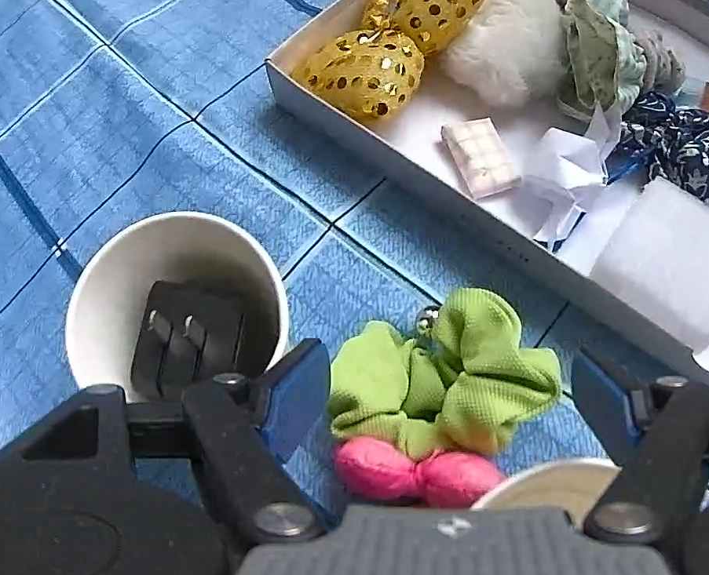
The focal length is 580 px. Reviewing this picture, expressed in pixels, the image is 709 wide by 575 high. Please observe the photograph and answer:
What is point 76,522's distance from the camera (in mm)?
58

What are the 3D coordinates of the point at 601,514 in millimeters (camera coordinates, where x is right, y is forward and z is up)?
(26, 57, -26)

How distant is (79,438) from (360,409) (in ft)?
0.459

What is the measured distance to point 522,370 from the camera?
0.646 feet

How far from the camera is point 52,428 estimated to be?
81 mm

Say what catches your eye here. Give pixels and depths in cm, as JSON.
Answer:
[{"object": "green scrunchie", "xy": [444, 378], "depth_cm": 22.3}, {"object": "plug cup", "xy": [177, 307], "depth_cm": 19.9}]

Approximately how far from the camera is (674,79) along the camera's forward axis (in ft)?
0.919

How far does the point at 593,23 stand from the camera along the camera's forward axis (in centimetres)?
25.1

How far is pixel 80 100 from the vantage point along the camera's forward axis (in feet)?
1.092

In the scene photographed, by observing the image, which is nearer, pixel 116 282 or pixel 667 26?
pixel 116 282

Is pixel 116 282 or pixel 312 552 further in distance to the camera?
pixel 116 282

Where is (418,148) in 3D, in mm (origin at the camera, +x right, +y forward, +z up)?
(33, 295, 72)

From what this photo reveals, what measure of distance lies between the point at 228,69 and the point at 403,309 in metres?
0.184

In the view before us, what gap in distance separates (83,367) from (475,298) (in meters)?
0.142

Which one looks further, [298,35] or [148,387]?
[298,35]

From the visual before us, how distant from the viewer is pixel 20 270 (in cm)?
28.9

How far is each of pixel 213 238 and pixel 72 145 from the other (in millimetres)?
187

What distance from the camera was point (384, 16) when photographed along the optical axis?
0.291 metres
